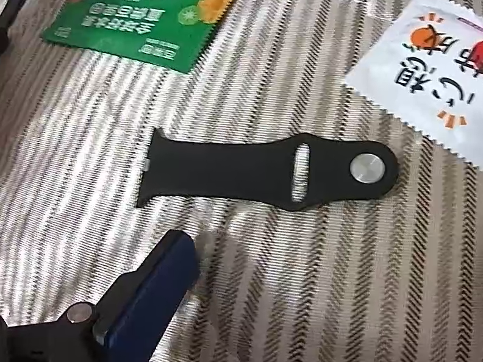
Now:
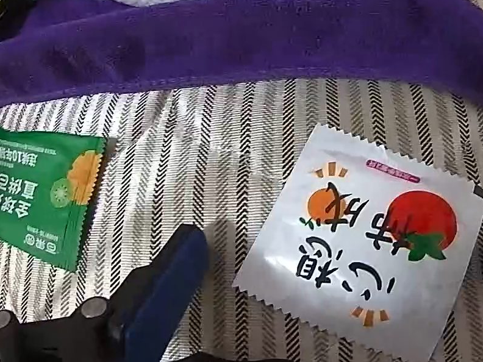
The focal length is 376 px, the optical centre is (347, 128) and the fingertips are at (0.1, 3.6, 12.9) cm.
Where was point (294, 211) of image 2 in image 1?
[399, 39]
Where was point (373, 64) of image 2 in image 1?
out of view
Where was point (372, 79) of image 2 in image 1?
out of view
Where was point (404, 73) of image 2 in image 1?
out of view
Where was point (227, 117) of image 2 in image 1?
out of view
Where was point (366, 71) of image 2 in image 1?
out of view
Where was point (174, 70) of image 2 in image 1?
out of view
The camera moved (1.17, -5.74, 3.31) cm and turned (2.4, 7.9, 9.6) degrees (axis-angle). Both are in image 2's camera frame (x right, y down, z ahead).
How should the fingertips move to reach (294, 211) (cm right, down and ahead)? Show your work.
Same point in image 1: (399, 39)
Lens distortion: small
With the camera's turn undone = (399, 39) rotated by (-2.4, -7.9, -9.6) degrees = (333, 53)
Disparity in y = 53 - 211 = -158 px
Pixels from centre = 53 - 128 = -75 px
Depth = (focal length × move down - pixels from centre × move ahead) / disparity = (376 × (-5.74) - (-75) × 3.31) / (-158) = (-2158.24 - (-248.25)) / (-158) = -1909.99 / (-158) = 12.1 cm
Right of the camera = (x - centre x) × depth / focal length = (294 - 347) × 12.1 / 376 = -1.7 cm
Down from the camera = (y - centre y) × depth / focal length = (211 - 128) × 12.1 / 376 = 2.7 cm
From the fingertips = (right, down, depth) - fingertips = (-1.7, 2.7, 12.1) - (0.1, 3.6, 12.9) = (-1.8, -0.9, -0.8) cm
If I closed now, would that point be between the fingertips? maybe
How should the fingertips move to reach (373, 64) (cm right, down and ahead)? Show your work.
Same point in image 1: out of view, so can't triangulate
Depth ≈ 13.8 cm
Right of the camera = (x - centre x) × depth / focal length = (373 - 347) × 13.8 / 376 = 1.0 cm
Down from the camera = (y - centre y) × depth / focal length = (64 - 128) × 13.8 / 376 = -2.3 cm
From the fingertips = (right, down, depth) - fingertips = (1.0, -2.3, 13.8) - (0.1, 3.6, 12.9) = (0.9, -5.9, 0.9) cm
If I closed now, would that point be between the fingertips? no
